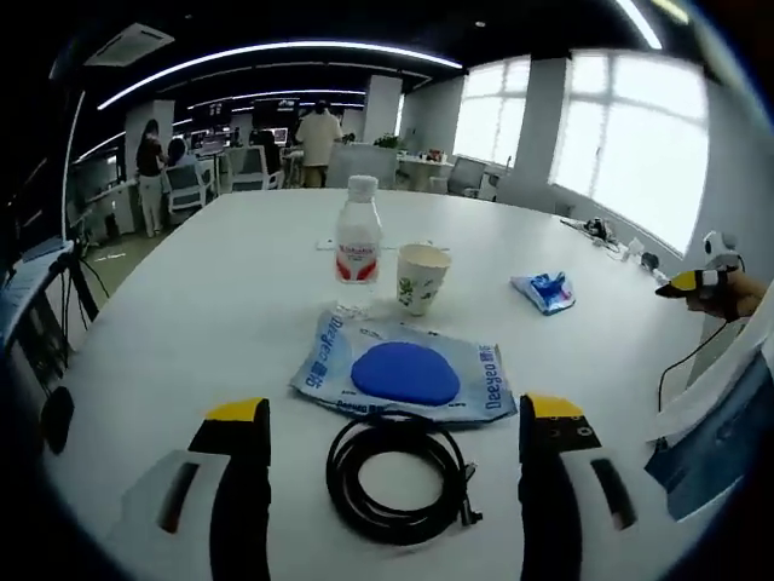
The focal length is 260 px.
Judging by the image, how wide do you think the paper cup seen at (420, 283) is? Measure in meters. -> 0.058 meters
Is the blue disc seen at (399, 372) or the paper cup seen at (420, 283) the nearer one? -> the blue disc
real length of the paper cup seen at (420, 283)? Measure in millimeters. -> 90 millimeters
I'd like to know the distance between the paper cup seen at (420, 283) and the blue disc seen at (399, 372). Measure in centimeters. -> 11.6 centimeters
